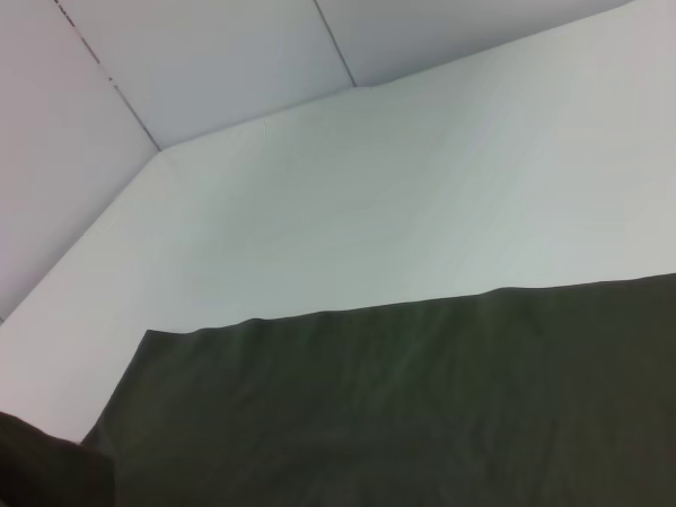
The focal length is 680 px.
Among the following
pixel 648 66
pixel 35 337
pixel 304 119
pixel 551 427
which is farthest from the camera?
pixel 304 119

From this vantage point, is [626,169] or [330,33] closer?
[626,169]

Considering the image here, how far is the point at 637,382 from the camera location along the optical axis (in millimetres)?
375

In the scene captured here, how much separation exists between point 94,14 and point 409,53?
476 mm

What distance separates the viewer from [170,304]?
71.8 centimetres

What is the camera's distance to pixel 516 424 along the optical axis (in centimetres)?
39.1

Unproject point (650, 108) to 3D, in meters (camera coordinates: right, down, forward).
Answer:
(0.264, -0.122, 0.583)

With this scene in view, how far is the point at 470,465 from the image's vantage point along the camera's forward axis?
1.258ft

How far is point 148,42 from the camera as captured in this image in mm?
1021

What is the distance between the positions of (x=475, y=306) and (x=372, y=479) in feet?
0.481

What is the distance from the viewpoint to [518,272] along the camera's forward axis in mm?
494

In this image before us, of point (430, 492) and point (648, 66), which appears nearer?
point (430, 492)

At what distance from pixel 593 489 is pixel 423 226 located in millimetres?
304

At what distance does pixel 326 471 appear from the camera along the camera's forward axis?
0.430 meters

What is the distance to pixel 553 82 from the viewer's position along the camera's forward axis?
704 millimetres

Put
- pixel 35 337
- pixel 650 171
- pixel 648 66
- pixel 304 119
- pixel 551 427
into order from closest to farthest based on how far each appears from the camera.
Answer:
pixel 551 427, pixel 650 171, pixel 648 66, pixel 35 337, pixel 304 119

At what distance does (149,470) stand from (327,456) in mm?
155

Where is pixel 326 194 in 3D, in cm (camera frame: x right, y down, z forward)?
(-1.2, -6.4, 74.8)

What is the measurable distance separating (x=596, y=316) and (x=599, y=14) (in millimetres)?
490

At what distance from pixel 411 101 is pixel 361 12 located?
14.2 cm

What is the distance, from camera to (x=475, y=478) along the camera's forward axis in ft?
1.230

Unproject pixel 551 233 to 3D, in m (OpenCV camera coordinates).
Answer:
(0.159, -0.015, 0.512)

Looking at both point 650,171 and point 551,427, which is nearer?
point 551,427
